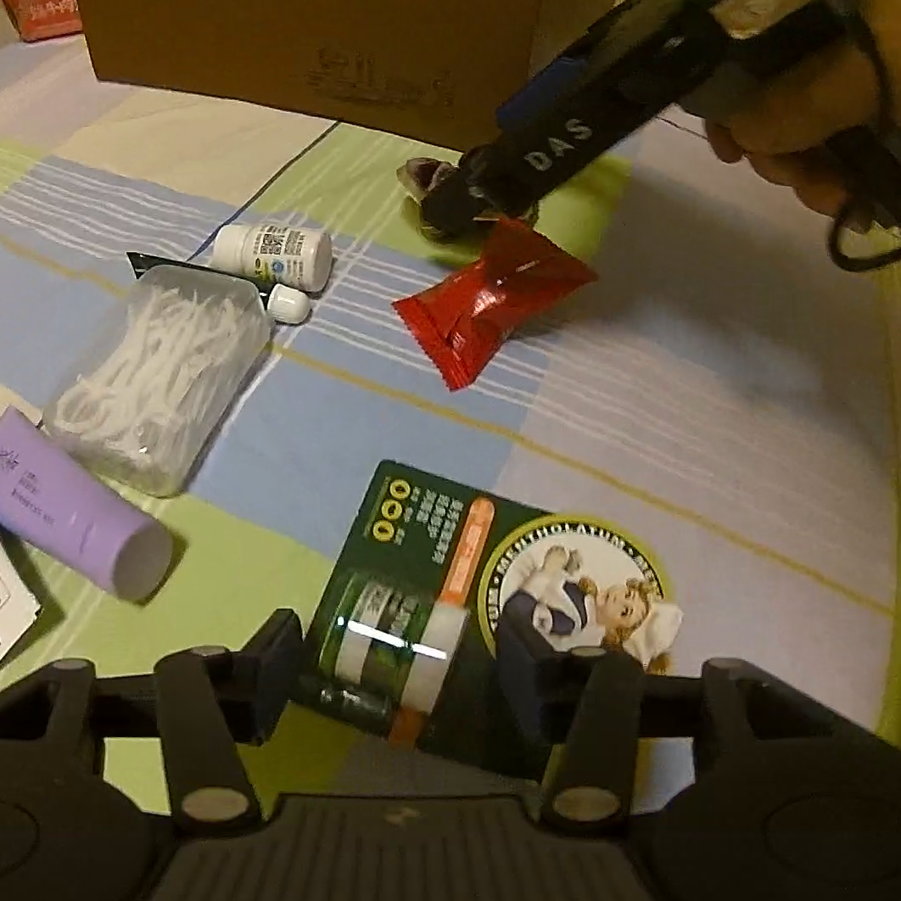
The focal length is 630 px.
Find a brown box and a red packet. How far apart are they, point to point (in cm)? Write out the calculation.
Brown box: at (374, 30), depth ≈ 27.7 cm
Red packet: at (521, 275), depth ≈ 23.2 cm
Difference across the image ≈ 17.0 cm
Depth difference = 27.7 − 23.2 = 4.5 cm
Total distance = √(difference across the image² + depth difference²) = √(17.0² + 4.5²) = 17.6 cm
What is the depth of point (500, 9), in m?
0.239
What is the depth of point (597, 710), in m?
0.080
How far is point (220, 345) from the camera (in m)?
0.226
